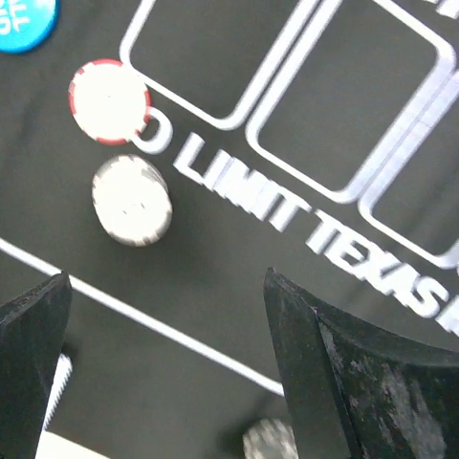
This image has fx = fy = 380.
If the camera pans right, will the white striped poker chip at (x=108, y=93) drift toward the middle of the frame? no
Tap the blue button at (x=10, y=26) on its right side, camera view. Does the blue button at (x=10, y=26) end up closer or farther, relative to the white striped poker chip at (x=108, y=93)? farther
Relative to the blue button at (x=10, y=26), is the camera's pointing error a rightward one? yes
